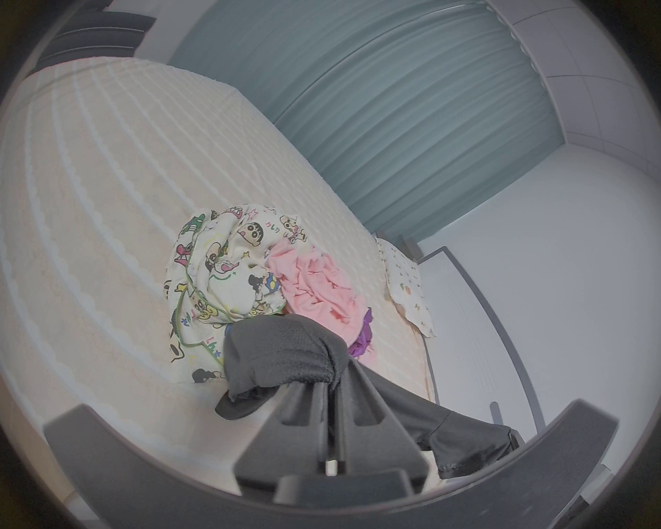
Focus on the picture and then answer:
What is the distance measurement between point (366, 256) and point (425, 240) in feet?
3.47

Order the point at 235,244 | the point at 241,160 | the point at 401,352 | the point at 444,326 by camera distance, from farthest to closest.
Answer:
the point at 444,326
the point at 401,352
the point at 241,160
the point at 235,244

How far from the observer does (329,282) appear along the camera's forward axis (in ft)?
1.25

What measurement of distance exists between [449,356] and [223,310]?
3.439ft

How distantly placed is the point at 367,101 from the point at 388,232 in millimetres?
1187

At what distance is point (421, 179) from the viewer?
136.2 cm

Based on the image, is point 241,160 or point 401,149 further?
point 401,149

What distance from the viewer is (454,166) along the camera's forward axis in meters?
1.24

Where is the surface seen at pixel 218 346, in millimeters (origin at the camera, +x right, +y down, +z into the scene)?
(-133, 98, 181)

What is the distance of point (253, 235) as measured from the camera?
281 mm

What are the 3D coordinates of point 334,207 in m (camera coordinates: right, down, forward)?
(0.027, -0.311, 0.960)

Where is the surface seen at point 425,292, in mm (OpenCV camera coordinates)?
(682, 204, 1173)

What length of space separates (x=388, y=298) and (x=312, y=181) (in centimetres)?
73.2

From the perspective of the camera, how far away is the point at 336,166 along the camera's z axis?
4.605 feet

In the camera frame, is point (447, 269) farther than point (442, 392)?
Yes

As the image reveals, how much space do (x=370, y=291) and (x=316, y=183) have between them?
2.140 ft

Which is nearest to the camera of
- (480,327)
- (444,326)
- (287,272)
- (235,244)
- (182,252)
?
(182,252)

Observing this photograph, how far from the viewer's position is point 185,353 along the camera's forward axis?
15.6 cm

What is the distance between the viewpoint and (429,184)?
137.4 centimetres

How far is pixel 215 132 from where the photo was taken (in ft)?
1.38

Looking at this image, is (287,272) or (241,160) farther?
(241,160)

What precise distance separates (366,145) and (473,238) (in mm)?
1155

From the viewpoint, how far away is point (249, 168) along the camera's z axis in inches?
18.66
